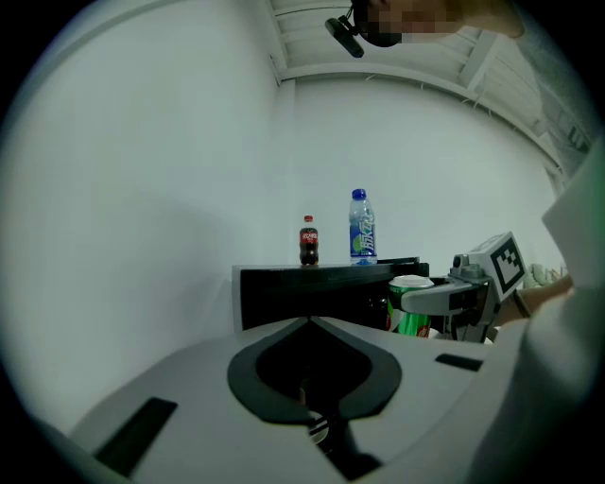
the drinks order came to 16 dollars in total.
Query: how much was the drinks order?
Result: 16 dollars
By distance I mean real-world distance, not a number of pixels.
Query: Judging from the image, how far is point (216, 324) from point (281, 205)?
Result: About 625 mm.
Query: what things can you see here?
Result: two drink bottles, a green can, a gripper, a shelf
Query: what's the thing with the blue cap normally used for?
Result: it holds a drink and keeps it sealed until you want some.
Query: Quick one: the can at (413, 326) nearer the lens than point (281, 205)?
Result: Yes.
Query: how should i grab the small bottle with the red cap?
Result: gently around the middle, keeping it upright
Query: How far back from point (181, 157) is point (269, 172) along the optical axis?
Result: About 517 mm.
Query: I'd like to know the distance between point (355, 119) and the can at (413, 326).
Result: About 1206 mm.
